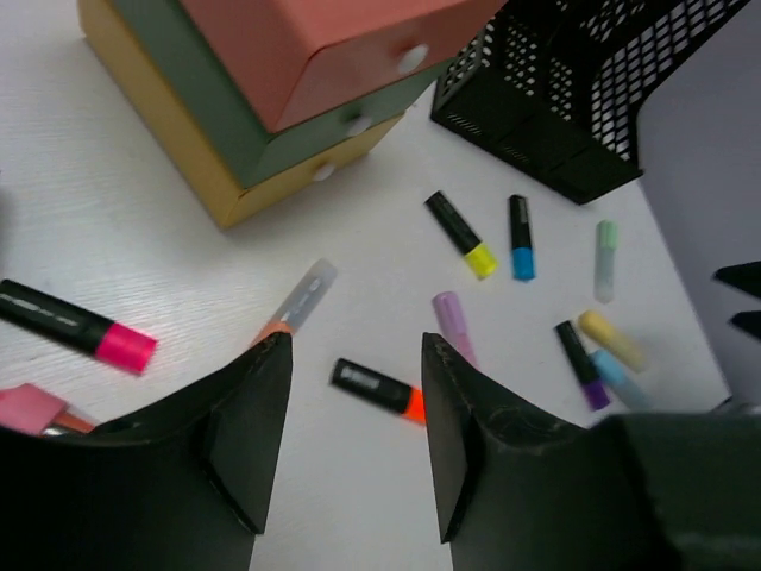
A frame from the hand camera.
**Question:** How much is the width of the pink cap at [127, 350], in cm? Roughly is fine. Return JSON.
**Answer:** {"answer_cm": 3}

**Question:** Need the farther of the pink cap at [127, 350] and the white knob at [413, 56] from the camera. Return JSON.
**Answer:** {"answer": "pink cap"}

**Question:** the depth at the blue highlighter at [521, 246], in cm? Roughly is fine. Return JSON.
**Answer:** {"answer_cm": 54}

